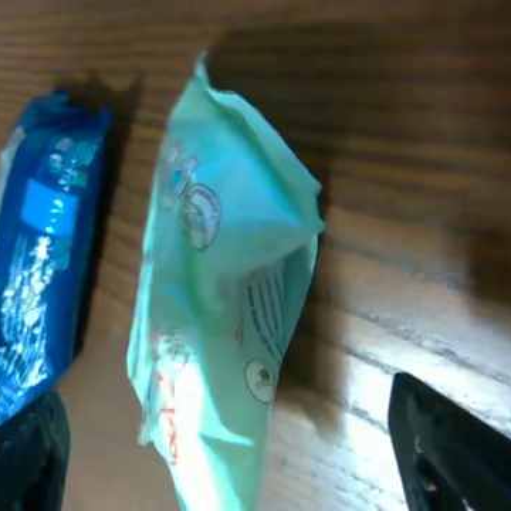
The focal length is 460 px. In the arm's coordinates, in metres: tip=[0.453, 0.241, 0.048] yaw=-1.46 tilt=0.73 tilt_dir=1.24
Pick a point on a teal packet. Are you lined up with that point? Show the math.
Teal packet: pixel (234, 220)
Going straight down, the gripper lands at: (274, 387)
Error right in the picture ~ -0.004 m
Error up in the picture ~ 0.041 m
Picture right, in the arm's axes = (cos(yaw), sin(yaw)) = (cos(-1.46), sin(-1.46)) = (0.111, -0.994)
Picture up, in the arm's axes = (-sin(yaw), cos(yaw)) = (0.994, 0.111)
Move = error right * picture right + error up * picture up = -0.004 * (0.111, -0.994) + 0.041 * (0.994, 0.111) = (0.040, 0.009) m
Goal = tip + move = (0.453, 0.241) + (0.040, 0.009) = (0.493, 0.250) m
Distance to move = sqrt(0.040**2 + 0.009**2) = 0.041 m
Lined up (within 0.02 m)? 0.041 >= 0.02, so no
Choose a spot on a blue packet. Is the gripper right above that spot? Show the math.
Blue packet: pixel (29, 253)
Going straight down, the gripper lands at: (274, 387)
Error right in the picture ~ -0.113 m
Error up in the picture ~ 0.023 m
Picture right, in the arm's axes = (cos(yaw), sin(yaw)) = (cos(-1.46), sin(-1.46)) = (0.111, -0.994)
Picture up, in the arm's axes = (-sin(yaw), cos(yaw)) = (0.994, 0.111)
Move = error right * picture right + error up * picture up = -0.113 * (0.111, -0.994) + 0.023 * (0.994, 0.111) = (0.010, 0.115) m
Goal = tip + move = (0.453, 0.241) + (0.010, 0.115) = (0.463, 0.356) m
Distance to move = sqrt(0.010**2 + 0.115**2) = 0.115 m
Lined up (within 0.02 m)? 0.115 >= 0.02, so no
